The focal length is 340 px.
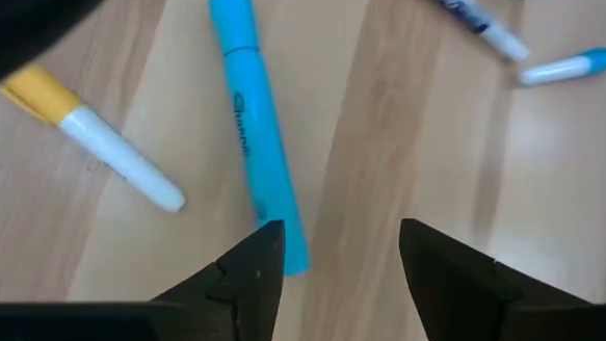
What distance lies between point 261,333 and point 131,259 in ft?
0.269

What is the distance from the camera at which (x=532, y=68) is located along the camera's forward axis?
0.203 meters

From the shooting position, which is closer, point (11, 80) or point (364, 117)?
point (11, 80)

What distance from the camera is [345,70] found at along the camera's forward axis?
0.166m

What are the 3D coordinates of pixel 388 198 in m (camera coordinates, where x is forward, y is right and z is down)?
(0.169, 0.043, 0.014)

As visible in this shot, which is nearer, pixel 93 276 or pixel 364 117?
pixel 93 276

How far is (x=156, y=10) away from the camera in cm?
14.3

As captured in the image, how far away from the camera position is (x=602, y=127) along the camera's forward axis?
219 millimetres

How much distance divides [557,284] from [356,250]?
0.142 m

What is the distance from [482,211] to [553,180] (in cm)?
6.0

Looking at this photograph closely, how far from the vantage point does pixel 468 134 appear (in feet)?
0.610

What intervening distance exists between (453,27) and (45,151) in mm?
204

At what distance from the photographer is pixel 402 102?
0.573 feet

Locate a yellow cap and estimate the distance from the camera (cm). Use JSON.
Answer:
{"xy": [43, 94], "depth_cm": 12.0}

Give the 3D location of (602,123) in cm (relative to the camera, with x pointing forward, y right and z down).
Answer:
(21.9, 20.3, -3.2)

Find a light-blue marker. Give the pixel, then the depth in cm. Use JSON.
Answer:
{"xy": [253, 123], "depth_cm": 13.6}

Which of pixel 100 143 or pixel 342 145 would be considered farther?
pixel 342 145

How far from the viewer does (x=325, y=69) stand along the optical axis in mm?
163

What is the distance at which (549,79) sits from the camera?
0.649 ft
